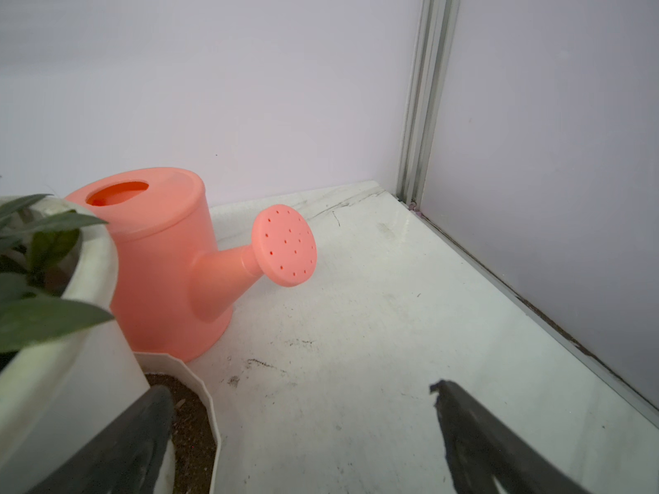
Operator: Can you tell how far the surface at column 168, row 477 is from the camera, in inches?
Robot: Approximately 5.9 inches.
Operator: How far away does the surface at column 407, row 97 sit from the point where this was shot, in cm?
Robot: About 41.8 centimetres from the camera.
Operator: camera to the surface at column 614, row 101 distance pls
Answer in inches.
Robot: Estimated at 9.2 inches.
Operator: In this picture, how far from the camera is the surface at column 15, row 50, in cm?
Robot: Somewhere near 24.1 centimetres.
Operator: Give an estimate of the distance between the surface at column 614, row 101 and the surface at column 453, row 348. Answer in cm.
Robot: Straight line: 21.4 centimetres.
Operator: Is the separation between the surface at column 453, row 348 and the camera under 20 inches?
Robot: Yes.
